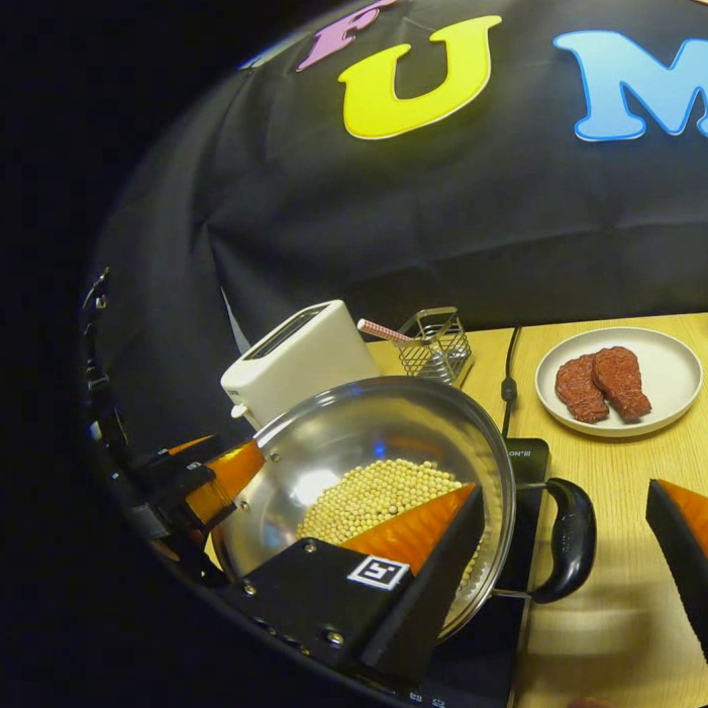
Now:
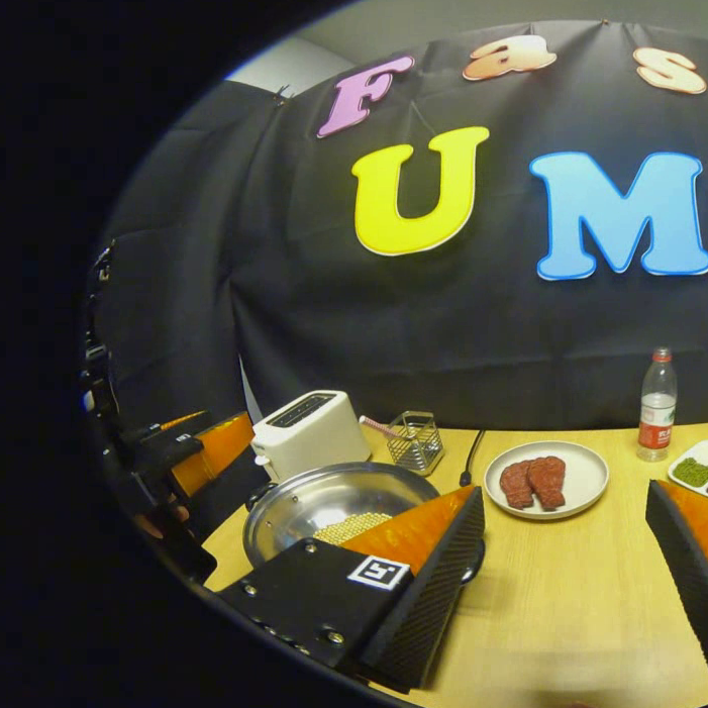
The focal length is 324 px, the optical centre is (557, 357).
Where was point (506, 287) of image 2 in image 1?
[537, 152]
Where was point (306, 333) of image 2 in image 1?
[295, 251]
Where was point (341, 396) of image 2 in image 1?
[335, 304]
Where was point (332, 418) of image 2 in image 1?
[325, 331]
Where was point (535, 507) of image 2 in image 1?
[612, 419]
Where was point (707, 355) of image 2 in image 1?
out of view
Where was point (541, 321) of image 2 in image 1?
[586, 187]
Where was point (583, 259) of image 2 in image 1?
[630, 120]
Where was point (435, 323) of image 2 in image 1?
[450, 203]
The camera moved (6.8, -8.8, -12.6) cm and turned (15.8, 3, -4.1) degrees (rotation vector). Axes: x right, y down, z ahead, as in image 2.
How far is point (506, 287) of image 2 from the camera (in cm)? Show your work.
In image 1: (537, 152)
Lens distortion: too large to triangulate
Depth ≈ 62.4 cm
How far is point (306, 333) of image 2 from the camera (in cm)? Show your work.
In image 1: (295, 251)
Lens distortion: too large to triangulate
Depth ≈ 62.5 cm
